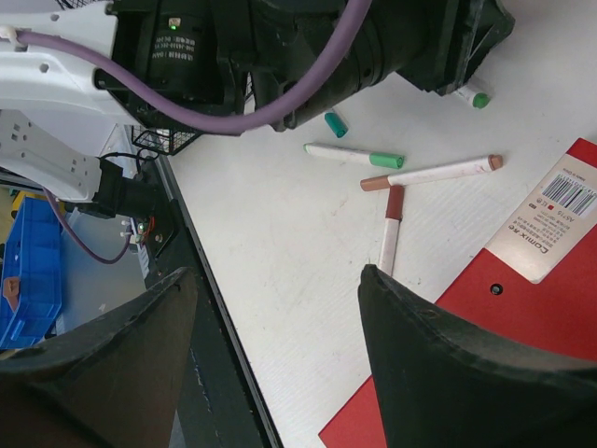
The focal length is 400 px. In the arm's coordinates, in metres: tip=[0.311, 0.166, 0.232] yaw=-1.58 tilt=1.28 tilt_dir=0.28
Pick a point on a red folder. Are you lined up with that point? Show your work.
Red folder: pixel (594, 313)
Spot straight below the gripper: (479, 311)
Gap right in the picture ≈ 0.071 m
Gap up in the picture ≈ -0.006 m
Picture right, in the arm's axes = (cos(yaw), sin(yaw)) = (cos(-1.58), sin(-1.58)) = (-0.009, -1.000)
Picture up, in the arm's axes = (-sin(yaw), cos(yaw)) = (1.000, -0.009)
Move = gap right × picture right + gap up × picture up = 0.071 × (-0.009, -1.000) + (-0.006) × (1.000, -0.009) = (-0.007, -0.071) m
New position = tip + move = (0.311, 0.166) + (-0.007, -0.071) = (0.304, 0.095) m
Length of the move = √((-0.007)² + (-0.071)²) = 0.071 m
Lined up (within 0.02 m)? 0.071 ≥ 0.02, so no
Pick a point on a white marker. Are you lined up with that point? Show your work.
White marker: pixel (487, 163)
Spot straight below the gripper: (479, 311)
Gap right in the picture ≈ 0.024 m
Gap up in the picture ≈ 0.108 m
Picture right, in the arm's axes = (cos(yaw), sin(yaw)) = (cos(-1.58), sin(-1.58)) = (-0.009, -1.000)
Picture up, in the arm's axes = (-sin(yaw), cos(yaw)) = (1.000, -0.009)
Move = gap right × picture right + gap up × picture up = 0.024 × (-0.009, -1.000) + 0.108 × (1.000, -0.009) = (0.108, -0.025) m
New position = tip + move = (0.311, 0.166) + (0.108, -0.025) = (0.419, 0.141) m
Length of the move = √(0.108² + (-0.025)²) = 0.111 m
Lined up (within 0.02 m)? 0.111 ≥ 0.02, so no
